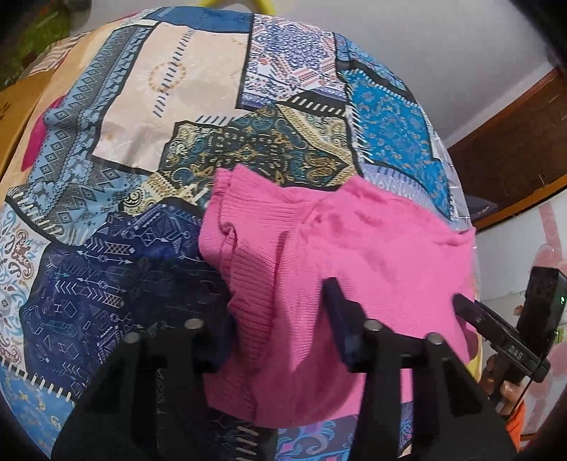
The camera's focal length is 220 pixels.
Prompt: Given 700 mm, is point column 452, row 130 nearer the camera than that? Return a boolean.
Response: false

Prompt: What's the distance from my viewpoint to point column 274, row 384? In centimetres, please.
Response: 9.0 cm

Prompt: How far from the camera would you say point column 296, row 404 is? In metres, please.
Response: 0.085 m

